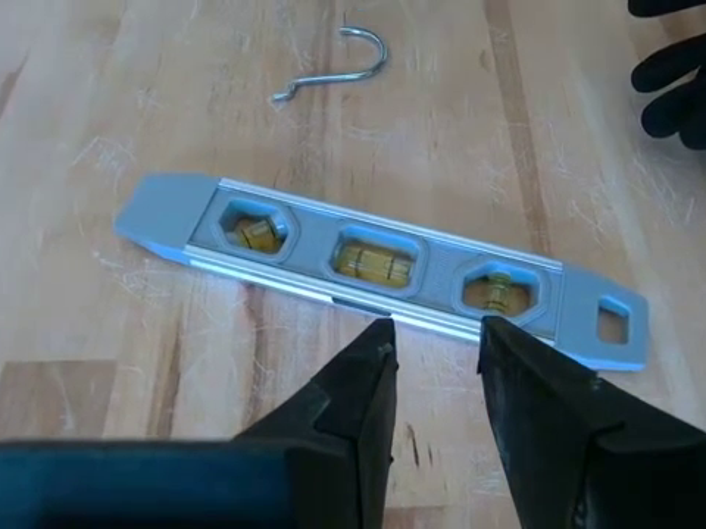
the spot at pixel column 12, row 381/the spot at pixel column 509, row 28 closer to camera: the spot at pixel column 12, row 381
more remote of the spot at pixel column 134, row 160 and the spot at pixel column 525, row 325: the spot at pixel column 134, row 160
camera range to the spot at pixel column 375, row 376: 0.074 m
